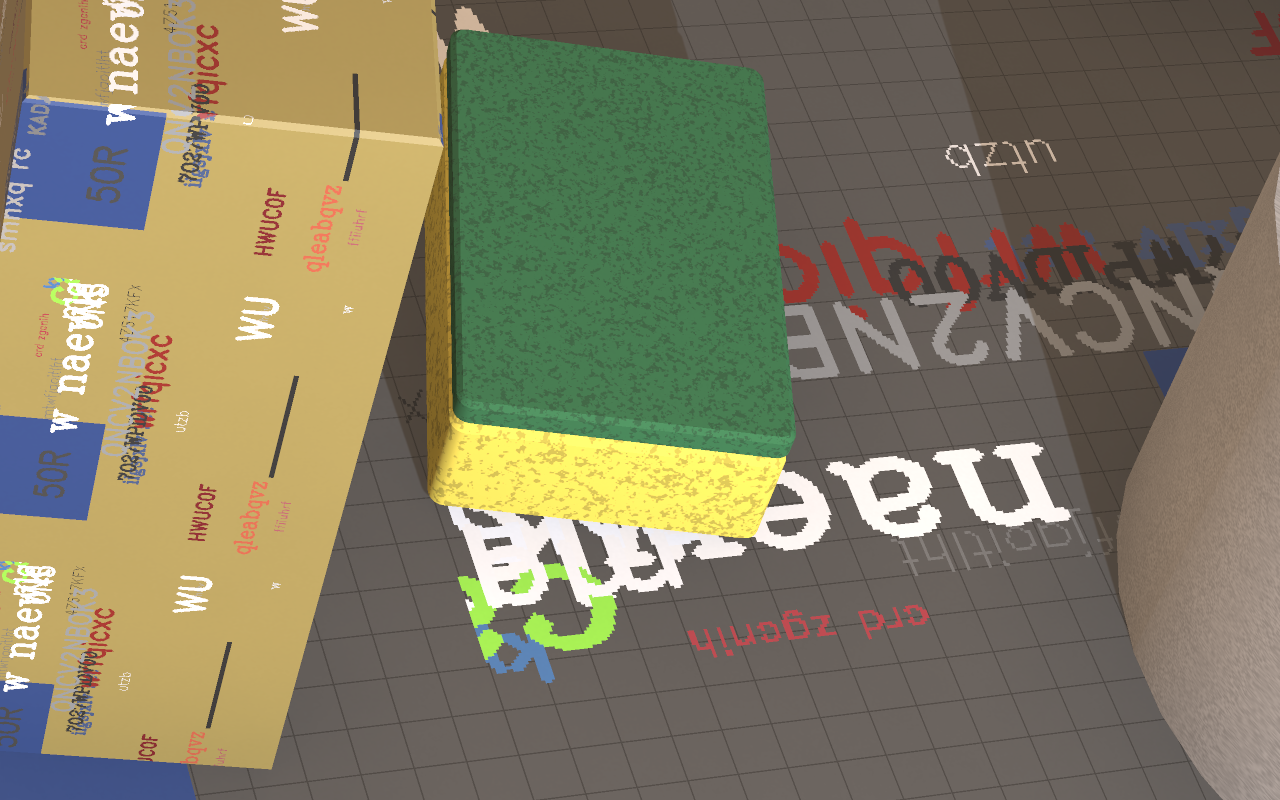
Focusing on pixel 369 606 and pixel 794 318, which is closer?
pixel 369 606

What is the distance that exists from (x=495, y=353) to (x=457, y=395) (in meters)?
0.012

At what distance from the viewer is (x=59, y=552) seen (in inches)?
24.22

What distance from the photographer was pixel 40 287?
0.566 m

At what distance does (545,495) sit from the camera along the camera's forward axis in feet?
2.331

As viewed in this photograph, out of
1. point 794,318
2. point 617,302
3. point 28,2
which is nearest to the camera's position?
point 28,2

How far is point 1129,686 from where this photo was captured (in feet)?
2.375

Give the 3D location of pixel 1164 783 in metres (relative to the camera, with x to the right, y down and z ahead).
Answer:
(0.097, 0.071, 0.711)

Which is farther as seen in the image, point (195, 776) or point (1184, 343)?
point (1184, 343)

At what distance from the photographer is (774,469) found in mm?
708

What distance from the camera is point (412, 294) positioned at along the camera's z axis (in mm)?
746

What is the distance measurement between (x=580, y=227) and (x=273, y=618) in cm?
12.5

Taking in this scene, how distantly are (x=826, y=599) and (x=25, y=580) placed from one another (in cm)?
16.8

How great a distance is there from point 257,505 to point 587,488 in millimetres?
112

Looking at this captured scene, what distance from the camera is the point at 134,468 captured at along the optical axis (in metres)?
0.600

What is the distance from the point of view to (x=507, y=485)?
2.322 ft

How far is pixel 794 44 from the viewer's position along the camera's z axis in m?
0.818

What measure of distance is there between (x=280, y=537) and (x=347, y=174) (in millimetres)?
85

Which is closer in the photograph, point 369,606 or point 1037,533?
point 369,606

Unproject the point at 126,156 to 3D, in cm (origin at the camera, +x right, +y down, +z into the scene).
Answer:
(-7.3, -3.5, 54.7)

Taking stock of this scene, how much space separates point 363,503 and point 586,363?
49mm

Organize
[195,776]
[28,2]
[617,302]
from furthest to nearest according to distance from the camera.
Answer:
1. [617,302]
2. [195,776]
3. [28,2]

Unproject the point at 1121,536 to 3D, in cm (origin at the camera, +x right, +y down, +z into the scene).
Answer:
(9.3, 2.6, 74.4)
